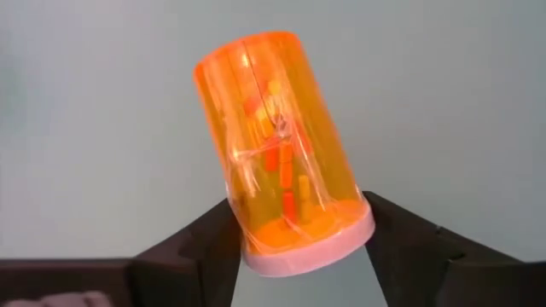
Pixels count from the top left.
(1) I need to know which of the spot at pixel (367, 112) and the amber medicine bottle at (277, 140) is farther from the camera.
Solution: The spot at pixel (367, 112)
(2) Which one is more in the foreground, the spot at pixel (200, 26) or the spot at pixel (375, 89)?
Solution: The spot at pixel (375, 89)
(3) Using depth, how far is the spot at pixel (200, 26) from the amber medicine bottle at (277, 140)?
Solution: About 140 millimeters
(4) Could you estimate how far the spot at pixel (382, 243) is from the camera?
Solution: About 84 millimeters
(5) which one is more distant the spot at pixel (277, 172) or the spot at pixel (130, 194)
Solution: The spot at pixel (130, 194)
(6) What's the range from the camera to the spot at pixel (190, 147)?
Solution: About 171 millimeters
